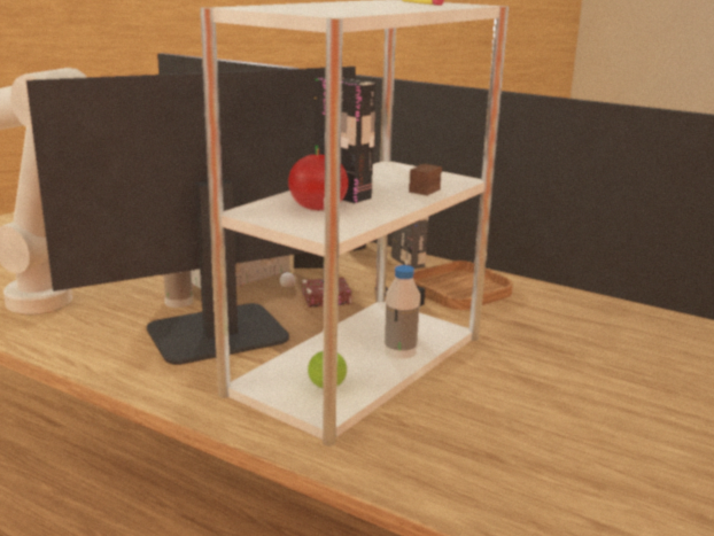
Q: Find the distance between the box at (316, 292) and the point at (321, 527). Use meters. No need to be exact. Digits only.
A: 1.0
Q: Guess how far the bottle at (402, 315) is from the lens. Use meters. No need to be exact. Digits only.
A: 1.3
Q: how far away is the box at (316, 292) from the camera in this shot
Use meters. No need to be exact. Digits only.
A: 1.5
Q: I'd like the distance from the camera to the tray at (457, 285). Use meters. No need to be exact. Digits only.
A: 1.6
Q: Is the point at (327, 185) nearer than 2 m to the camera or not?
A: Yes.
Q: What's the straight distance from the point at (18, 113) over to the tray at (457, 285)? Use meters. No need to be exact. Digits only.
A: 0.9
